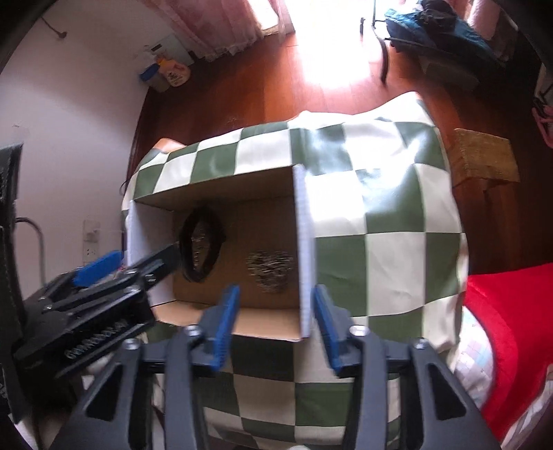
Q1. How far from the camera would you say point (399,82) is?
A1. 62.4 cm

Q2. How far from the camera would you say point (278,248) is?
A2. 21.0 cm

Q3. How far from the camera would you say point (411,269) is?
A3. 18.2 cm

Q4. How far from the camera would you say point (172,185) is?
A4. 29.8 cm

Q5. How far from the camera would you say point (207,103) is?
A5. 85.7 cm

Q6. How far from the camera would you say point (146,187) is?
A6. 31.8 cm

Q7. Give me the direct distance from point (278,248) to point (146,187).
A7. 27.0 cm

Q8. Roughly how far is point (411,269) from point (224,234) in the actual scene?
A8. 19.9 cm

